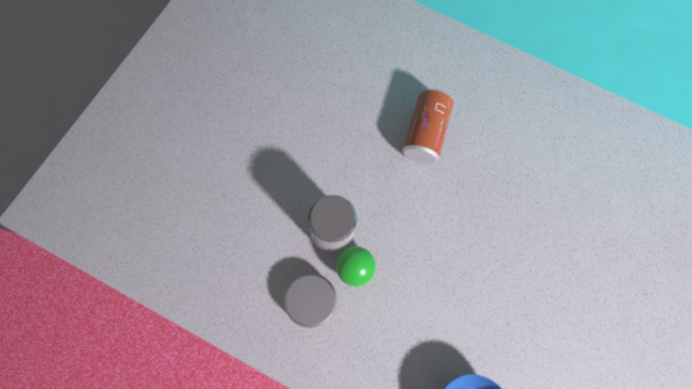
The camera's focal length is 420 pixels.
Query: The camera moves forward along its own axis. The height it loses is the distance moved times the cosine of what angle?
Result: 16°
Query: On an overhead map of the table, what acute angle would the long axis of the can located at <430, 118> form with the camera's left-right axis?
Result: 73°
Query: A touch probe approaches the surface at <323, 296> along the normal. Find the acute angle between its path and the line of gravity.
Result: 0°
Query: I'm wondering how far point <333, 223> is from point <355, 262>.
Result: 7.7 cm
